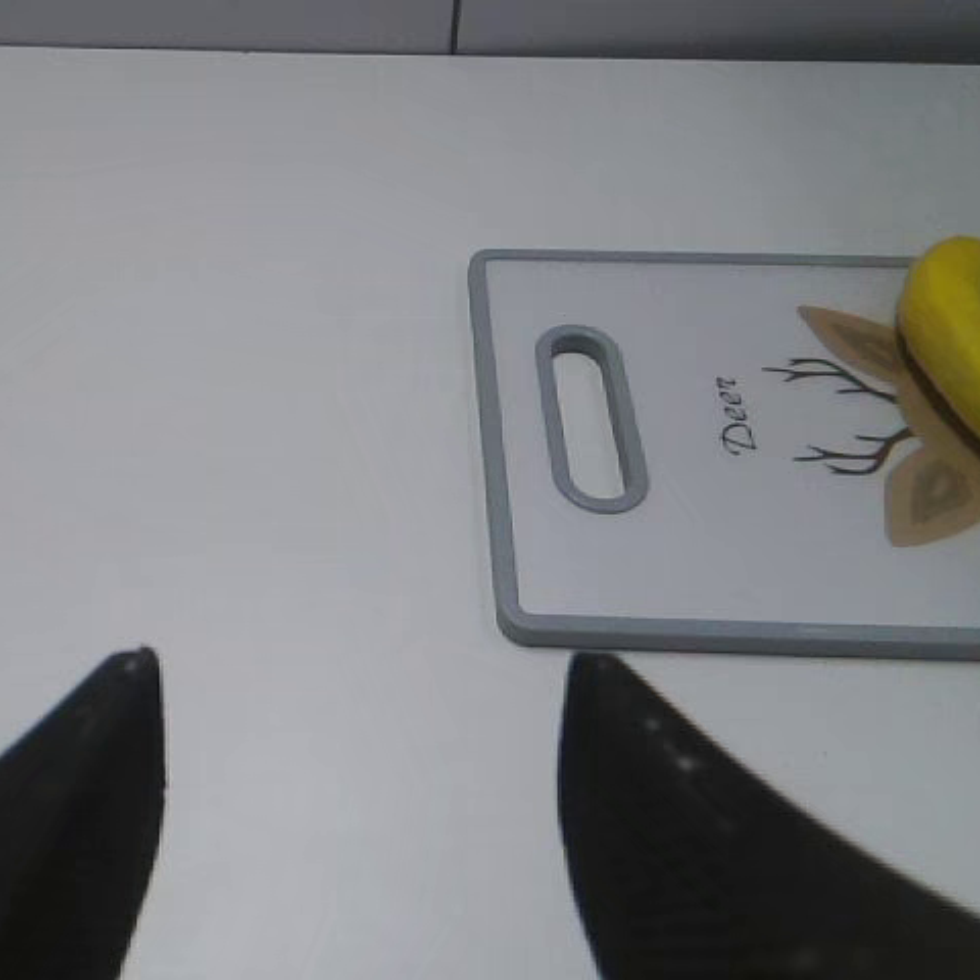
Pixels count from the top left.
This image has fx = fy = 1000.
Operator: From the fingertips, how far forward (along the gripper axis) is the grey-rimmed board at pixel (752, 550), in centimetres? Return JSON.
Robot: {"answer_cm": 26.2}
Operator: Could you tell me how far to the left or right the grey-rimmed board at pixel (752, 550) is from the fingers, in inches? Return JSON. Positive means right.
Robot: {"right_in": 6.3}
